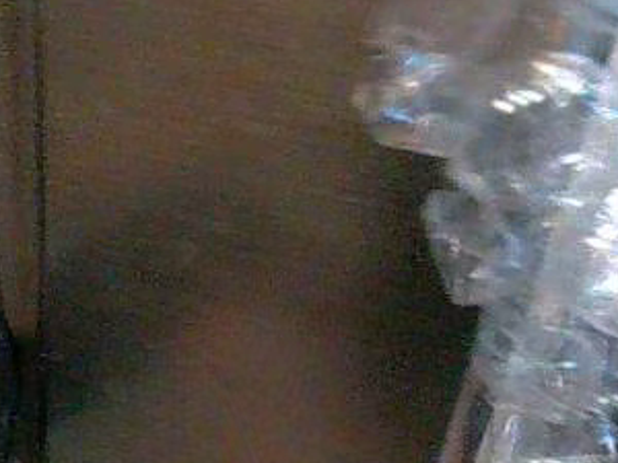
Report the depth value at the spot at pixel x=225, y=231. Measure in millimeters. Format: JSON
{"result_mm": 84}
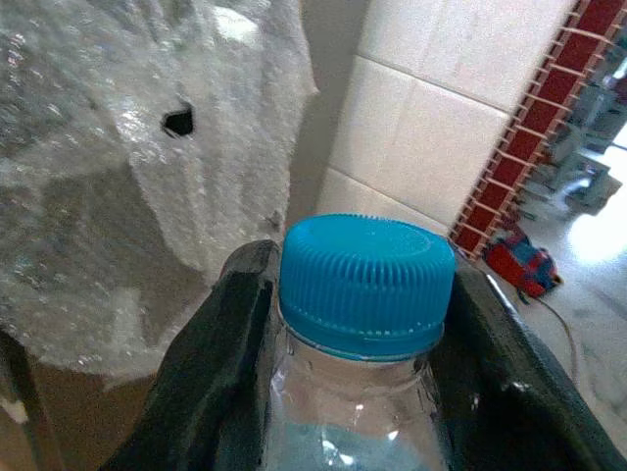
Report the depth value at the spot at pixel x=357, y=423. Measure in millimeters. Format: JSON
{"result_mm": 73}
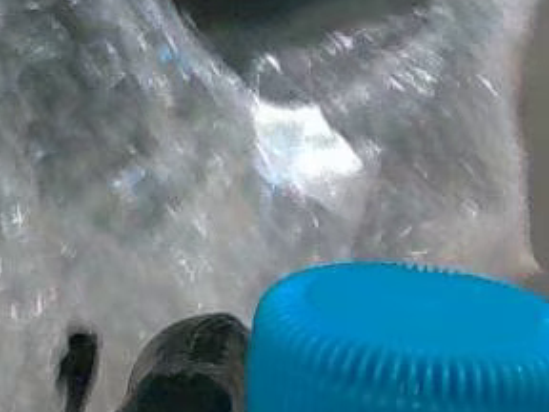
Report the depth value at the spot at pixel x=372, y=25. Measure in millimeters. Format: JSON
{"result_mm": 229}
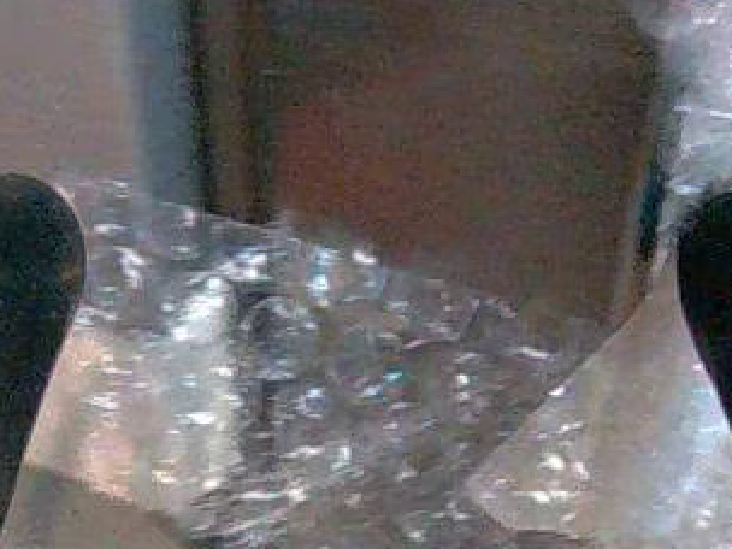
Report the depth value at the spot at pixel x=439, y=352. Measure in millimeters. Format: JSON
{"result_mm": 127}
